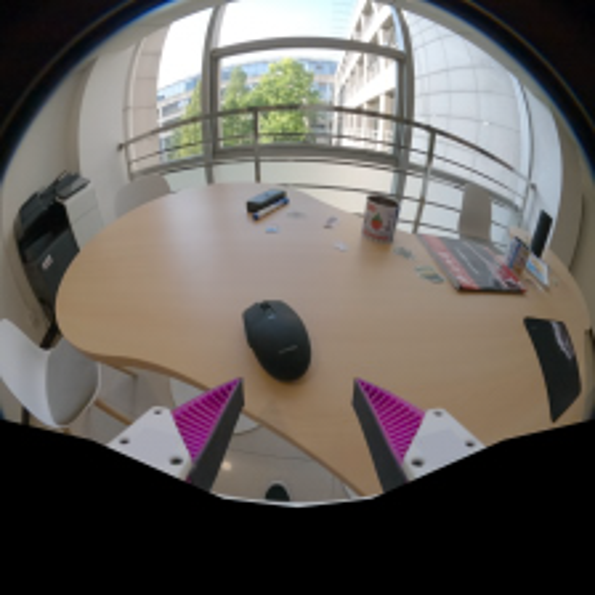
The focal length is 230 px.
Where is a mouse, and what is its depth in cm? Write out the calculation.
Location: (277, 336)
Edges: (256, 352), (304, 325)
Size in pixels = √((304 - 256)² + (352 - 325)²) = 55 px
True size ≈ 5.8 cm
Distance from the camera = focal length · true size / size in pixels = 230 · 5.8 / 55 = 24.3 cm
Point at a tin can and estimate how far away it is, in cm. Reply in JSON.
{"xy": [383, 219], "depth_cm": 42.1}
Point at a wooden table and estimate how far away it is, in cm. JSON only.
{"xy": [160, 280], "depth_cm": 35.7}
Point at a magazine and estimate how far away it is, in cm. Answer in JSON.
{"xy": [471, 261], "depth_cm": 41.8}
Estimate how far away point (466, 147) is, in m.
1.149
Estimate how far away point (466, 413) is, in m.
0.186
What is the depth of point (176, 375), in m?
0.236
